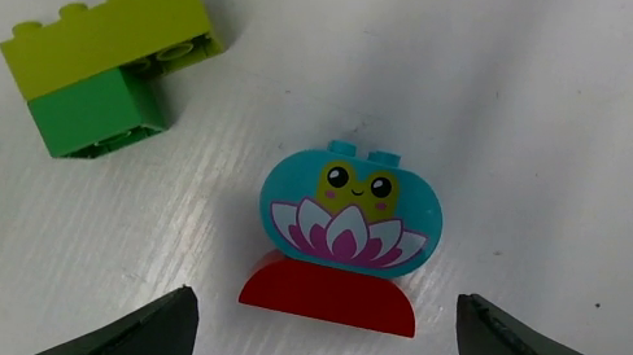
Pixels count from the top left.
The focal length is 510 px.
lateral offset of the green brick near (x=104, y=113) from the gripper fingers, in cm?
left by 7

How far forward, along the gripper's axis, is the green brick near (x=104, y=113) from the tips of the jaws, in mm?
52

